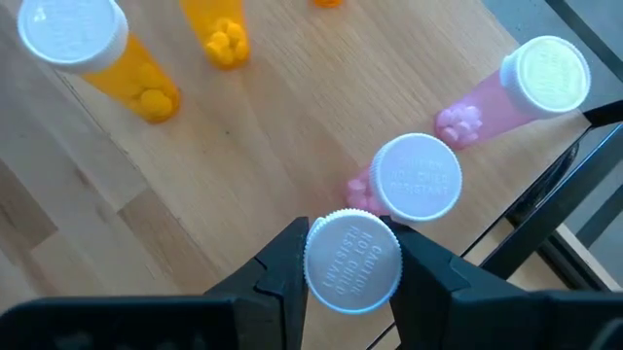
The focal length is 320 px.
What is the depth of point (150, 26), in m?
0.15
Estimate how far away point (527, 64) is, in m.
0.10
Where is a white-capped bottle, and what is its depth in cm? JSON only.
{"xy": [352, 255], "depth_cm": 8.4}
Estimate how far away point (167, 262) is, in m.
0.28
